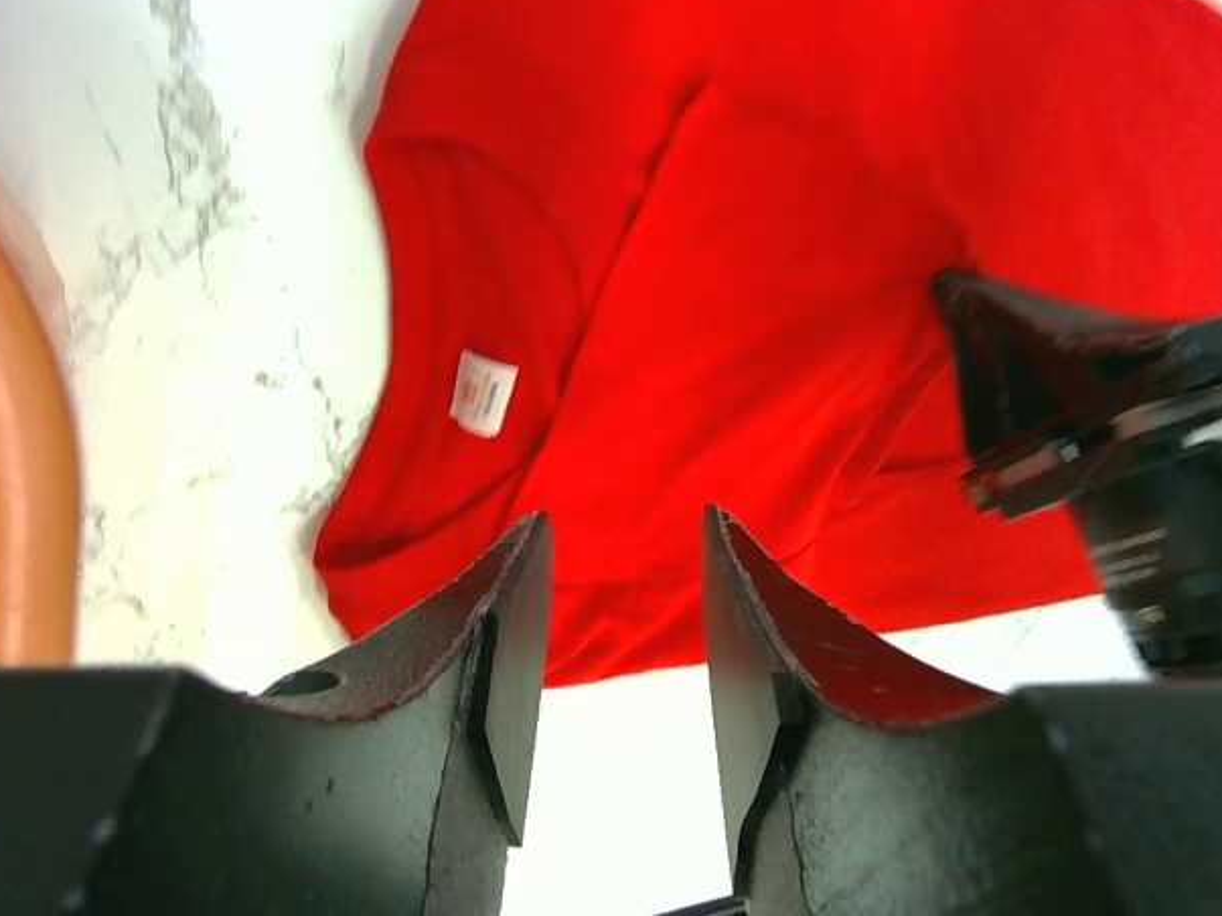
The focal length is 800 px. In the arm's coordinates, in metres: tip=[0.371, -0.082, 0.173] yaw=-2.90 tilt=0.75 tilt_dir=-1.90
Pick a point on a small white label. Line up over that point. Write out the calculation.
Small white label: at (483, 390)
Where the gripper would land: (424, 378)
Gap right in the image: about 0.022 m
Gap up in the image: about -0.006 m
Image right, in the arm's axes = (cos(yaw), sin(yaw)) = (cos(-2.90), sin(-2.90)) = (-0.971, -0.239)
Image up, in the arm's axes = (-sin(yaw), cos(yaw)) = (0.239, -0.971)
Move = gap right * image right + gap up * image up = 0.022 * (-0.971, -0.239) + (-0.006) * (0.239, -0.971) = (-0.023, 0.001) m
Goal = tip + move = (0.371, -0.082) + (-0.023, 0.001) = (0.348, -0.081) m
Distance to move = sqrt((-0.023)^2 + 0.001^2) = 0.023 m
Lined up before moving (within 0.02 m)? 0.023 >= 0.02, so no
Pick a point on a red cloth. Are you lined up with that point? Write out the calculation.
Red cloth: at (681, 177)
Where the gripper would land: (424, 378)
Gap right in the image: about 0.107 m
Gap up in the image: about 0.071 m
Image right, in the arm's axes = (cos(yaw), sin(yaw)) = (cos(-2.90), sin(-2.90)) = (-0.971, -0.239)
Image up, in the arm's axes = (-sin(yaw), cos(yaw)) = (0.239, -0.971)
Move = gap right * image right + gap up * image up = 0.107 * (-0.971, -0.239) + 0.071 * (0.239, -0.971) = (-0.087, -0.095) m
Goal = tip + move = (0.371, -0.082) + (-0.087, -0.095) = (0.284, -0.177) m
Distance to move = sqrt((-0.087)^2 + (-0.095)^2) = 0.129 m
Lined up (within 0.02 m)? 0.129 >= 0.02, so no
